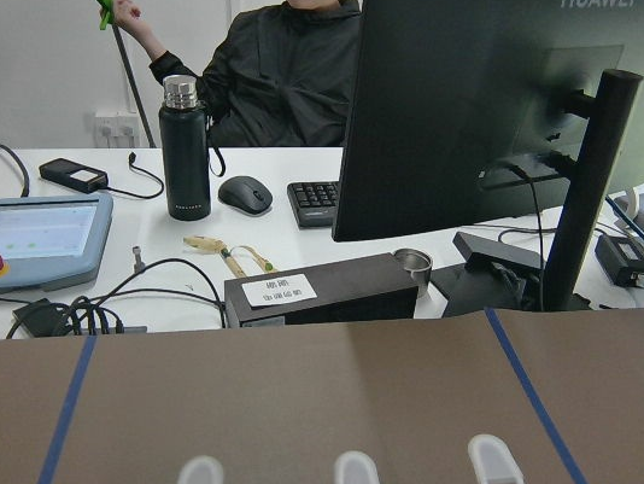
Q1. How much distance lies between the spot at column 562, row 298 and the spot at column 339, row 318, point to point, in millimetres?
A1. 275 mm

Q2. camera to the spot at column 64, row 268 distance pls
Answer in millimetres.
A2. 737 mm

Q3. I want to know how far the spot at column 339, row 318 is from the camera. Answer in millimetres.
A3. 664 mm

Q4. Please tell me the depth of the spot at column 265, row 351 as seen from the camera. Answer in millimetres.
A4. 525 mm

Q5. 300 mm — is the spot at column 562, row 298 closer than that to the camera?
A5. nope

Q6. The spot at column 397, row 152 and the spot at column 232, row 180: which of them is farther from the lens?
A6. the spot at column 232, row 180

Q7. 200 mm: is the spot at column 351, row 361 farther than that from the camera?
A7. yep

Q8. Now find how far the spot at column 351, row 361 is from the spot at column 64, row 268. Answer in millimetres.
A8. 434 mm

